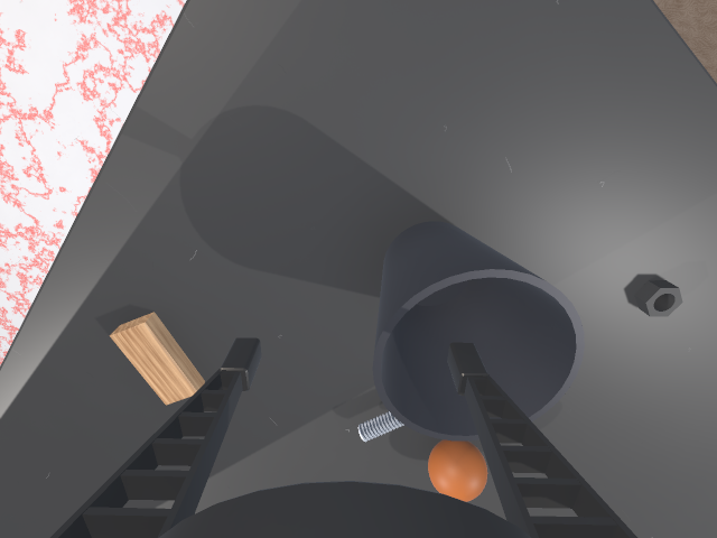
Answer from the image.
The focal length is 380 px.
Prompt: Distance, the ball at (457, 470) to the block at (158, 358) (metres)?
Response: 0.199 metres

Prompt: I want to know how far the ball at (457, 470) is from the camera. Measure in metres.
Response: 0.247 metres

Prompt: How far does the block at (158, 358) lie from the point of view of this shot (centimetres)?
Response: 22.7 centimetres

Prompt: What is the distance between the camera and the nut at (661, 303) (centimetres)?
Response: 23.3 centimetres

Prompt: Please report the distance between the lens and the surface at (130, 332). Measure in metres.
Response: 0.219 metres

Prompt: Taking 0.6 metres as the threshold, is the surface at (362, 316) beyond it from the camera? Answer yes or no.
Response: No

